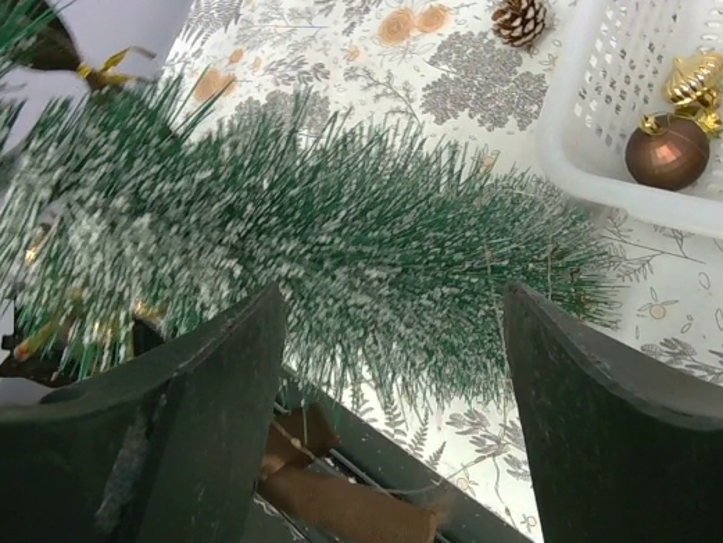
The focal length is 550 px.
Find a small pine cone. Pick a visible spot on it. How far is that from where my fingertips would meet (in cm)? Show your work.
Where the fingertips would meet: at (390, 299), depth ≈ 14.9 cm
Small pine cone: at (522, 14), depth ≈ 41.7 cm
Ahead = object depth - fingertip depth = 41.7 - 14.9 = 26.8 cm
Right of the fingertips ≈ 9.9 cm
Down from the fingertips ≈ -18.4 cm
Total distance = sqrt(ahead^2 + right^2 + down^2) = sqrt(26.8^2 + 9.9^2 + (-18.4)^2) = 34.0 cm
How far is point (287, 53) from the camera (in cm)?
61.3
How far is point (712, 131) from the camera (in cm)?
33.7
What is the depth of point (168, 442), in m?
0.076
